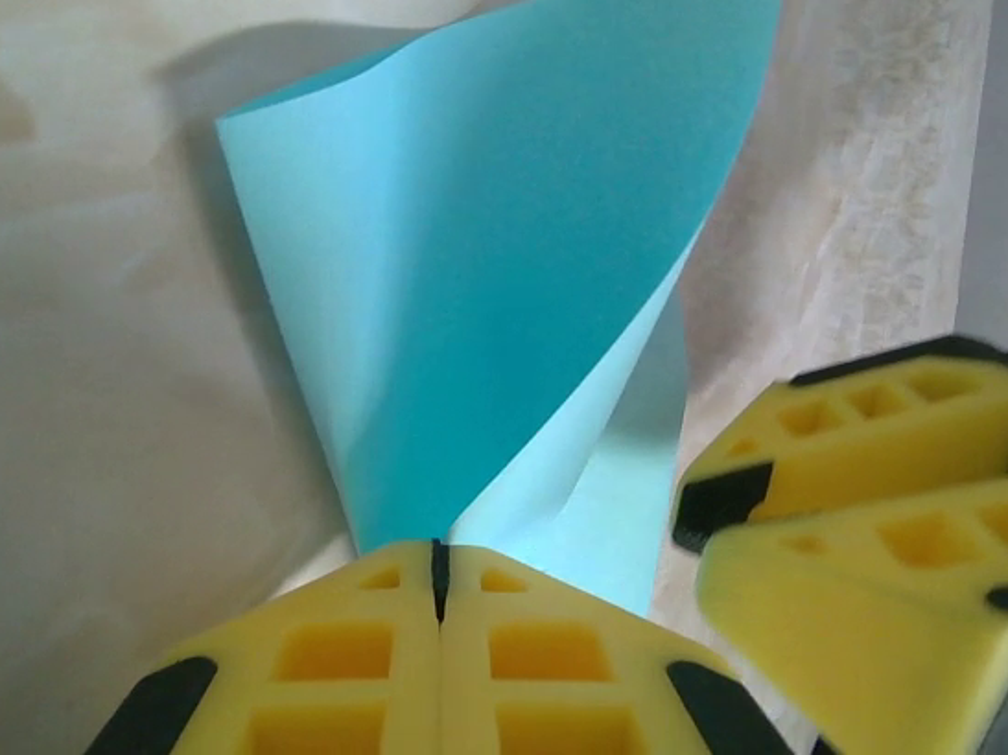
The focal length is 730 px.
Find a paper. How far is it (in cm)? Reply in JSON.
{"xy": [478, 201], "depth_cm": 9.1}
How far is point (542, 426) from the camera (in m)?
0.093
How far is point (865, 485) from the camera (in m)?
0.125
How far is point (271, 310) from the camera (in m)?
0.089
